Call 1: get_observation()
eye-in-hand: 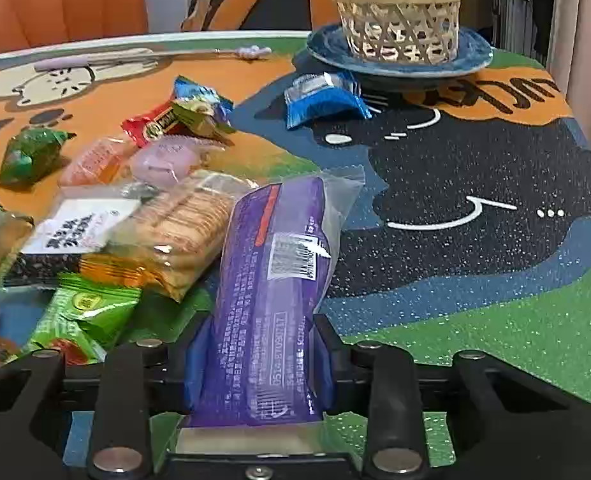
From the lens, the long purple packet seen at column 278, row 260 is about 14.0 cm away.
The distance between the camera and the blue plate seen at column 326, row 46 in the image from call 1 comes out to 37.9 cm.
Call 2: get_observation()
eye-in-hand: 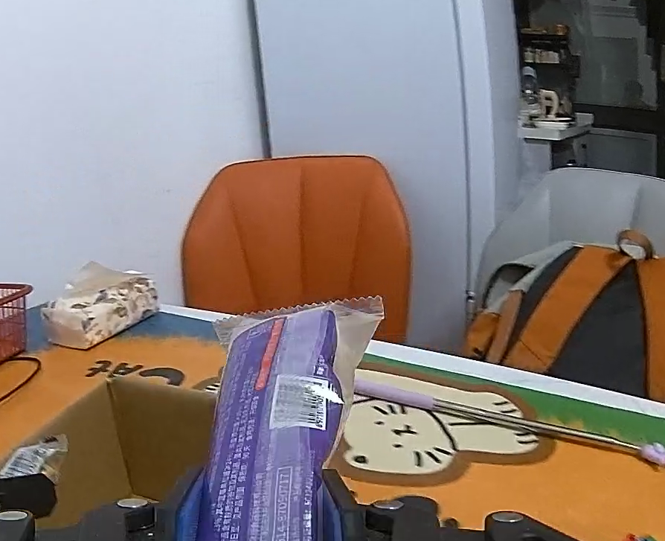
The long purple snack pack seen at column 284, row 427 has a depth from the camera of 12.9 cm.
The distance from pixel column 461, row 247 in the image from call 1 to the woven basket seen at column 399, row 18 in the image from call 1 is 19.2 cm.
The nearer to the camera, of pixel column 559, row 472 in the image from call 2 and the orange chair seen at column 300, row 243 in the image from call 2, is pixel column 559, row 472 in the image from call 2.
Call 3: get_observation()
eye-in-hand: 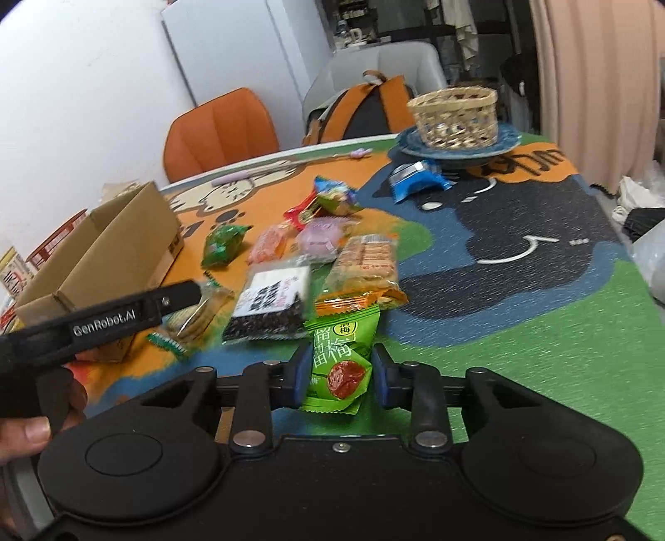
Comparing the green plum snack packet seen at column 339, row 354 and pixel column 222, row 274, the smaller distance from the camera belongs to the green plum snack packet seen at column 339, row 354.
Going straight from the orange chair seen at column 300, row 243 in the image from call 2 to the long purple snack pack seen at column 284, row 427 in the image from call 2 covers 105.9 cm.
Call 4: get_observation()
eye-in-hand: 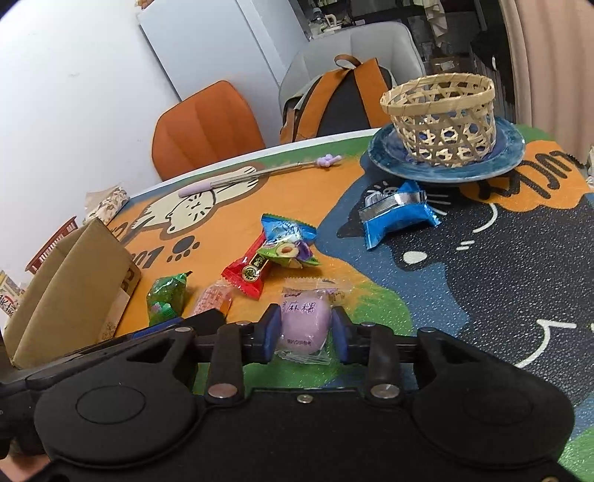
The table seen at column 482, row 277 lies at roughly 15.3 cm from the camera.
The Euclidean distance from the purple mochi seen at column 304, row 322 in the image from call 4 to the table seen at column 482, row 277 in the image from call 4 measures 11.9 cm.
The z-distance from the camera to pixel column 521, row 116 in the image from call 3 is 130.9 cm.
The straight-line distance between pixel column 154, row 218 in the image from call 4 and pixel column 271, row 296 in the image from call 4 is 36.6 cm.
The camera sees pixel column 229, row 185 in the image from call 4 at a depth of 41.5 cm.
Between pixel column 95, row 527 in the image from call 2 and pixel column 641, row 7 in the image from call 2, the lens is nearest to pixel column 95, row 527 in the image from call 2.
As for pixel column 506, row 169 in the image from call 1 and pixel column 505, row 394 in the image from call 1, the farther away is pixel column 506, row 169 in the image from call 1.
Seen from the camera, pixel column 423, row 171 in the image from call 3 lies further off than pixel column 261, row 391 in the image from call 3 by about 21.9 cm.
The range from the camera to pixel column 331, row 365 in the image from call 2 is 14.9 cm.
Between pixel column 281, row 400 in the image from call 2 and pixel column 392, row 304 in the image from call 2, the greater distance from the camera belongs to pixel column 392, row 304 in the image from call 2.
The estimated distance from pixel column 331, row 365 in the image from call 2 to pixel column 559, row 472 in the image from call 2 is 31.6 cm.
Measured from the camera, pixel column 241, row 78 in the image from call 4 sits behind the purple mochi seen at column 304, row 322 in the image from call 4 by 81.3 cm.
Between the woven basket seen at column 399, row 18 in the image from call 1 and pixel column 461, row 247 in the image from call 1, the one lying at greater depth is the woven basket seen at column 399, row 18 in the image from call 1.
